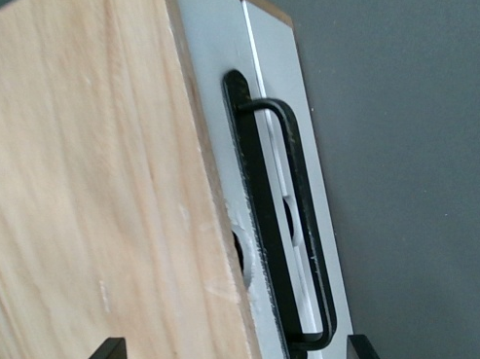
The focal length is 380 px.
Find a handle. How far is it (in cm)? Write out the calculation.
Position in the image: (242, 107)
Opposite edges: (258, 99), (316, 349)
Apparent size = √((316 − 258)² + (349 − 99)²) = 257 px
Actual size ≈ 16.6 cm
Depth = focal length × actual size ÷ apparent size = 380 × 16.6 ÷ 257 = 24.5 cm
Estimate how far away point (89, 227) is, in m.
0.238
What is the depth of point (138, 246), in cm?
22.5
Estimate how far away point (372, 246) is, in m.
0.383
